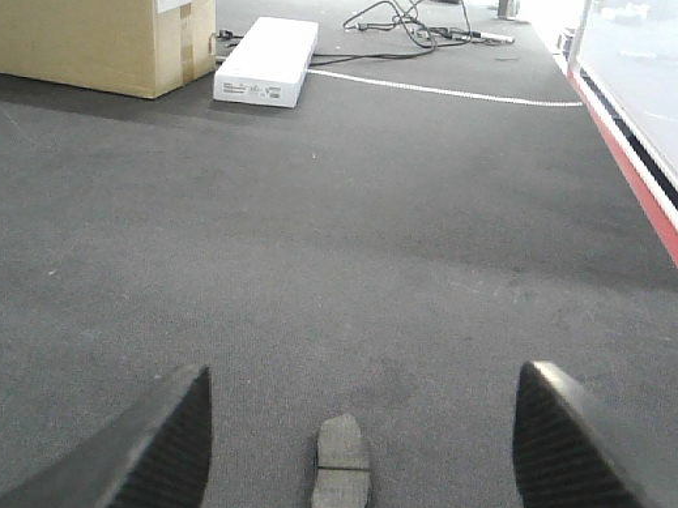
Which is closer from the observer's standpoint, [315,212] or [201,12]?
[315,212]

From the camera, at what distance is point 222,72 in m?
1.100

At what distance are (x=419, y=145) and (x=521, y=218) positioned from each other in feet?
0.878

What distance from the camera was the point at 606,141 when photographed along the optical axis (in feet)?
3.591

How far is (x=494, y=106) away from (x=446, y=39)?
27.33 inches

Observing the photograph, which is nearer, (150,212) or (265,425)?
(265,425)

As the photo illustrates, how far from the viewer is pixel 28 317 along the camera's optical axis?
0.531 m

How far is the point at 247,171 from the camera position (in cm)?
84.5

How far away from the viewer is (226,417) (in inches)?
17.73

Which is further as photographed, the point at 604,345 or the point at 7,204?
the point at 7,204

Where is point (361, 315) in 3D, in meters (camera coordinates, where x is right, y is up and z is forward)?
(0.020, -0.055, 0.574)

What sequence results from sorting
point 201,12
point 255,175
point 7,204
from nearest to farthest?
point 7,204 < point 255,175 < point 201,12

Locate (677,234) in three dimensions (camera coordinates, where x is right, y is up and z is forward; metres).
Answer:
(0.418, 0.024, 0.787)

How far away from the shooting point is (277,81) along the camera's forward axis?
42.89 inches

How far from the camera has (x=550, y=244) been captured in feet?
2.396

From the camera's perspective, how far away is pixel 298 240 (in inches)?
27.08

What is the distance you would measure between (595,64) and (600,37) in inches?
2.41

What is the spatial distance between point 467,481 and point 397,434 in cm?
5.7

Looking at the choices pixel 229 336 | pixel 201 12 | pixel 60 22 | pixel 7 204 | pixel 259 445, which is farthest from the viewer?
pixel 201 12

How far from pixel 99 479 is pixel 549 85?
1509 mm

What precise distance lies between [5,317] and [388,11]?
2.018 m

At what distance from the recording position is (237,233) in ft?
2.264

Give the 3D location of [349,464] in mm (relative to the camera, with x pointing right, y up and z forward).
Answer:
(7, -132, 407)
